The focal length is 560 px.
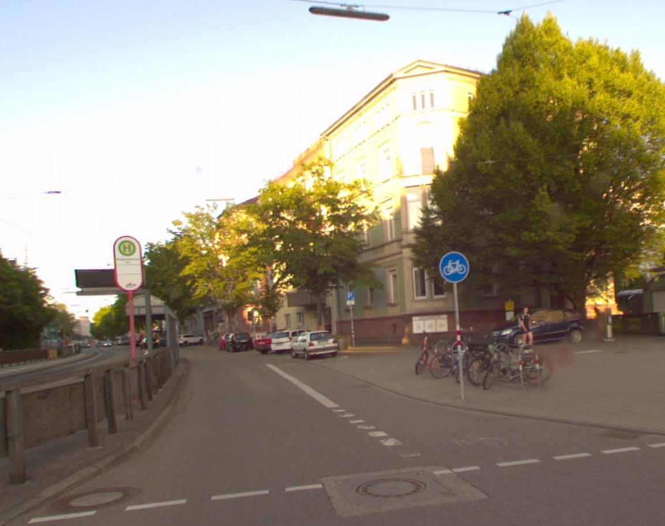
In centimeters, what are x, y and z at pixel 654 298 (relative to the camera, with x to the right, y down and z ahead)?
(2356, 241, 3777)

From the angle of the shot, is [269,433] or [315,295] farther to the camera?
[315,295]

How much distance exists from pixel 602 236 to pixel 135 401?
72.6 ft

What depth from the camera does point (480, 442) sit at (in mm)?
6978

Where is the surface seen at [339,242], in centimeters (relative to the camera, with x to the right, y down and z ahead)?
(62, -111, 3254)

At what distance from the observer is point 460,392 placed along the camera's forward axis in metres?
12.0

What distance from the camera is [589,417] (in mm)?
8049

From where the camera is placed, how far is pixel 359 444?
7465 millimetres

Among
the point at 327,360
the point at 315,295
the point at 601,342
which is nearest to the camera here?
the point at 601,342

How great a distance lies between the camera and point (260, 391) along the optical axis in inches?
605

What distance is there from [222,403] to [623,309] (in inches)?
1360

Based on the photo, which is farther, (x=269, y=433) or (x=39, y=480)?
(x=269, y=433)

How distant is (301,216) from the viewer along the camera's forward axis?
1373 inches

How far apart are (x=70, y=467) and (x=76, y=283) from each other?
9930mm

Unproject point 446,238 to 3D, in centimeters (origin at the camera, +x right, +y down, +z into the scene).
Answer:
(509, -106, 2438)

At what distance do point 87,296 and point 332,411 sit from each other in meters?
8.33

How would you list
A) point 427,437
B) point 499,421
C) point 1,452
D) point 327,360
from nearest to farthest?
point 1,452 < point 427,437 < point 499,421 < point 327,360

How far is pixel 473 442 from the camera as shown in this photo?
7066 millimetres

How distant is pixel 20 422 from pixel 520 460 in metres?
5.44

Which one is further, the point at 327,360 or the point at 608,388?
the point at 327,360

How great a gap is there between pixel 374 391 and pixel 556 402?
5157mm

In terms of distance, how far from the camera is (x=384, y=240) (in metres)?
36.5

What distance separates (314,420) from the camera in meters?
9.86
